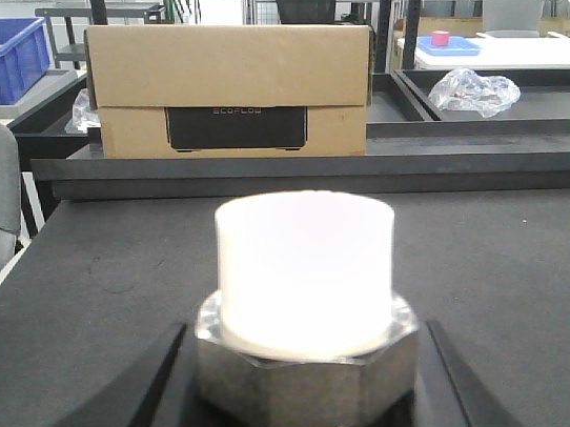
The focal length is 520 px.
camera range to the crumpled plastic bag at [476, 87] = 140.7 cm
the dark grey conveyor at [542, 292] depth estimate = 71.1 cm
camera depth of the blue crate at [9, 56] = 141.2 cm
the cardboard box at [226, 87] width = 21.8 cm
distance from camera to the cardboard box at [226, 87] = 87.7 cm
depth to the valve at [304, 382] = 8.1 cm
